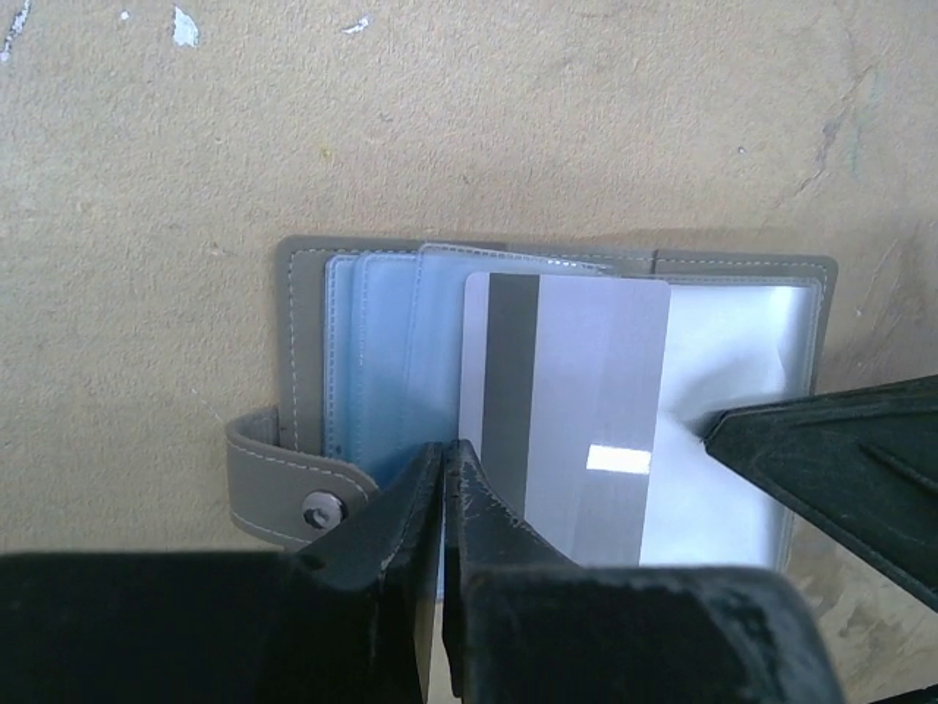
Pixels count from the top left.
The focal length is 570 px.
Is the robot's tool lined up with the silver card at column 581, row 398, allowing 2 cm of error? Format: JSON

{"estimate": false}

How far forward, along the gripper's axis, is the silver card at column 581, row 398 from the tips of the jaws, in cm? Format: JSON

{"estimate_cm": 1.4}

